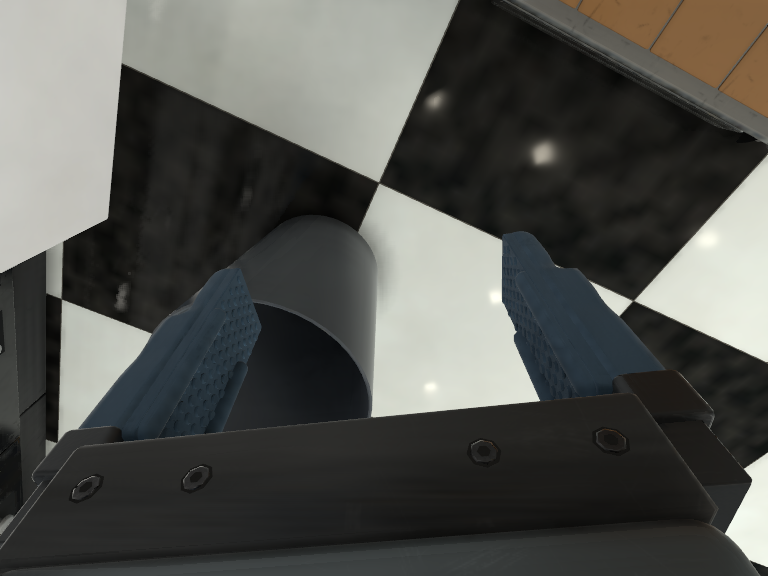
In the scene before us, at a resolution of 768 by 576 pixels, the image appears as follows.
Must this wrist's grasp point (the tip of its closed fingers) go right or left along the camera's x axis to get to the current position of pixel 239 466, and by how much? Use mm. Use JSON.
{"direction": "left", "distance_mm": 18}

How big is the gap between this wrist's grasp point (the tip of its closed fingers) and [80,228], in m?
0.370

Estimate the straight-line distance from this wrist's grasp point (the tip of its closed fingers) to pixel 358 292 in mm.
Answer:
394

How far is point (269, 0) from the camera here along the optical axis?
0.553 metres

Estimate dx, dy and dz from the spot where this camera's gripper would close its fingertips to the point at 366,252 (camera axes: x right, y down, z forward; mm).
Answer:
(-26, -58, 528)

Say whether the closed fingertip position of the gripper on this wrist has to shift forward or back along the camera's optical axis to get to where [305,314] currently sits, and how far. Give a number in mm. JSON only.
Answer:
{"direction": "forward", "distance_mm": 263}

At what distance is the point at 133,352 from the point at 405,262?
0.641 meters

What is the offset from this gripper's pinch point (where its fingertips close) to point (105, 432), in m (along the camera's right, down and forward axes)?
(-0.054, 0.032, -0.069)

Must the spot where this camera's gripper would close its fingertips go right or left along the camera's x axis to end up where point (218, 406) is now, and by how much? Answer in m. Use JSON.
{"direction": "left", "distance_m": 0.045}

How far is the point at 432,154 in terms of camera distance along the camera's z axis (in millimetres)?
634

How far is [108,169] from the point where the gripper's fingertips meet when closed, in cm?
36.8

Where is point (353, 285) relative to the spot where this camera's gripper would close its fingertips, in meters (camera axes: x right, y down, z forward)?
(-0.037, -0.002, 0.392)

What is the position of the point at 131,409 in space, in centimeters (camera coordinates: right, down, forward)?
(-5.6, 2.7, 9.1)

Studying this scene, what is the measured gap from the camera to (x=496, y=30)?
548 mm

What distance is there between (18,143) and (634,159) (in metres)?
0.719

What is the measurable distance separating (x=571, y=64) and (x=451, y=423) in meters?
0.645

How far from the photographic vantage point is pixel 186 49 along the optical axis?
1.939 feet

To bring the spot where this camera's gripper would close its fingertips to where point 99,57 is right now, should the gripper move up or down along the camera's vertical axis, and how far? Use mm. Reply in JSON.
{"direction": "up", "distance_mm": 180}

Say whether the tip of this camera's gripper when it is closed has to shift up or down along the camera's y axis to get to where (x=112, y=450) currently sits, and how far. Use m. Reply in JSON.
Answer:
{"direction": "down", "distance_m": 0.029}

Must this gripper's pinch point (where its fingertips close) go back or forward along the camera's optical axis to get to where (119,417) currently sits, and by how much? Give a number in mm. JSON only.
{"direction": "back", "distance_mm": 65}
